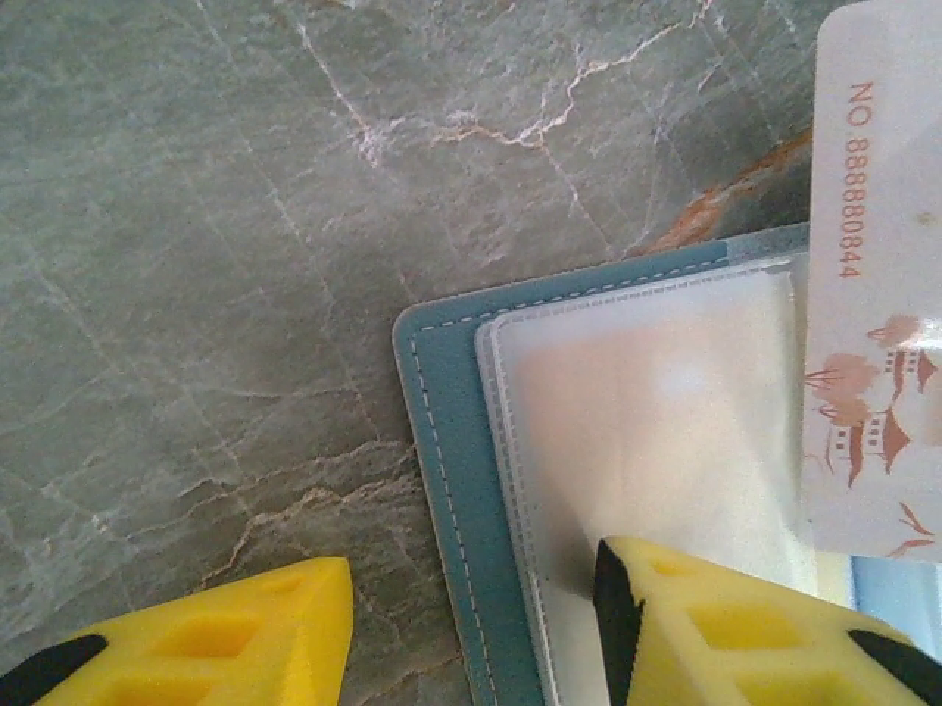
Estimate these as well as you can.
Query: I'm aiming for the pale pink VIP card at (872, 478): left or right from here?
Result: right
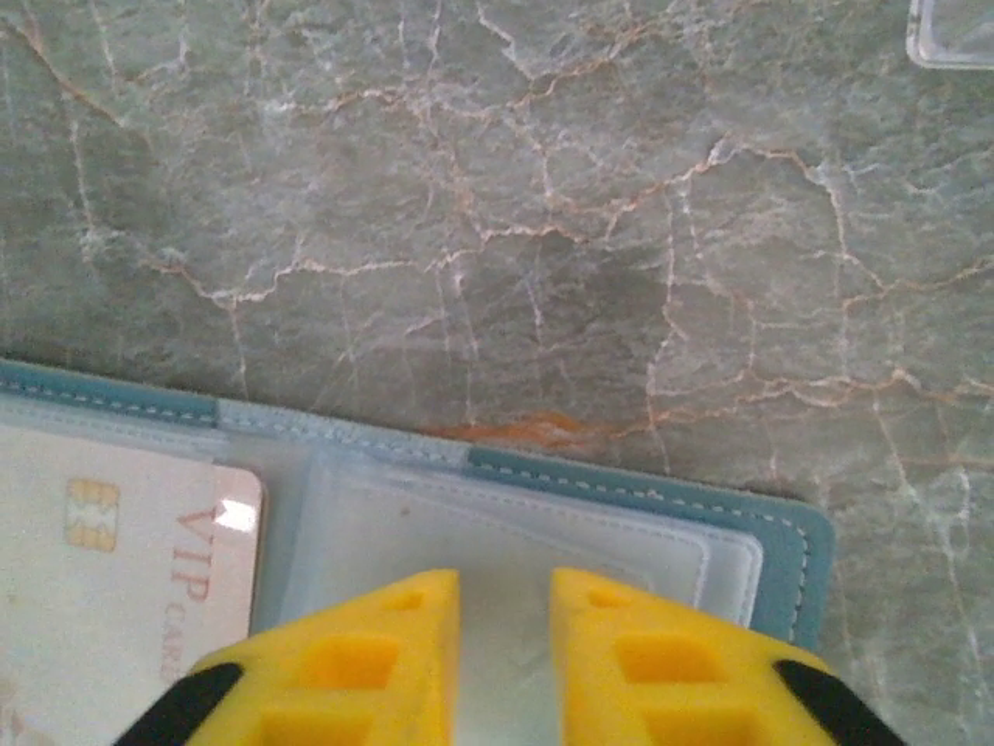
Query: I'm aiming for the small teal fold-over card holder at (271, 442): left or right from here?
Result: left
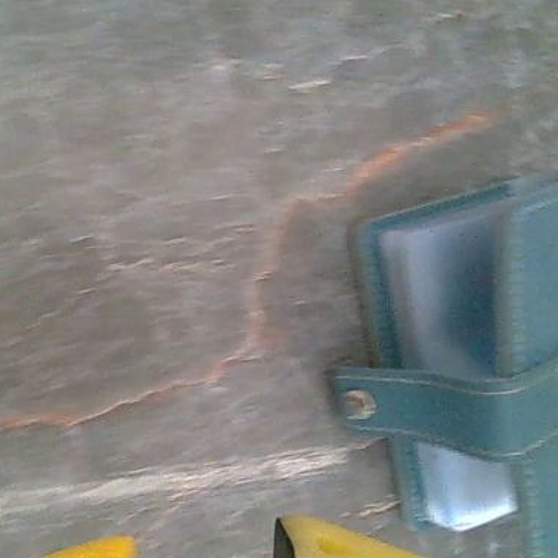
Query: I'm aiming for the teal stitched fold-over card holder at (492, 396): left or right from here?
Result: right
